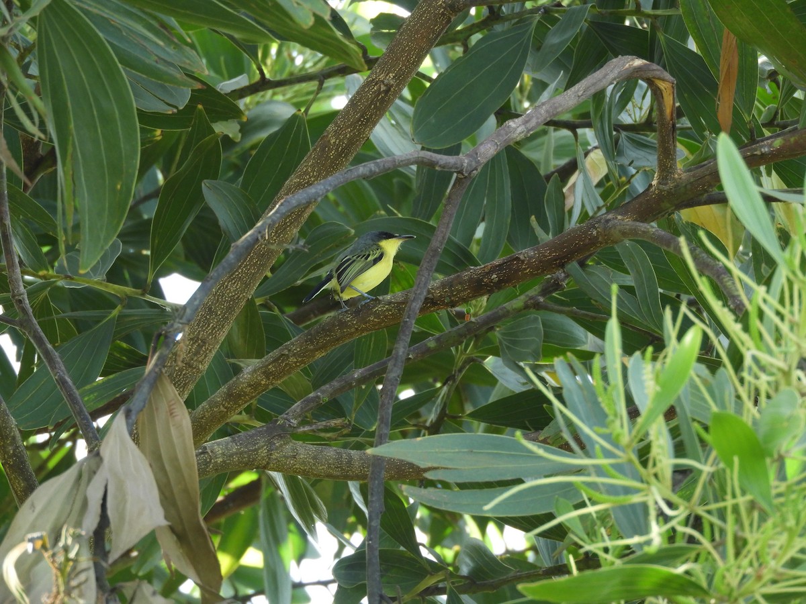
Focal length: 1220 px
What's the minimum gripper opening that fits around the green leaf at (479, 456)?
A) 7 cm
B) 3 cm
C) 2 cm
B
Depth of the curled dry leaf at (125, 491) from the viewer?
A) 79 cm
B) 49 cm
A
Quick one: is the curled dry leaf at (125, 491) under 3 cm wide?
A) Yes
B) No
B
How long is the green leaf at (479, 456)?
A) 8 cm
B) 15 cm
C) 5 cm
D) 27 cm
B
Where along the depth axis is the large green leaf at (503, 507), counting from the camera?
A) 91 cm
B) 65 cm
A
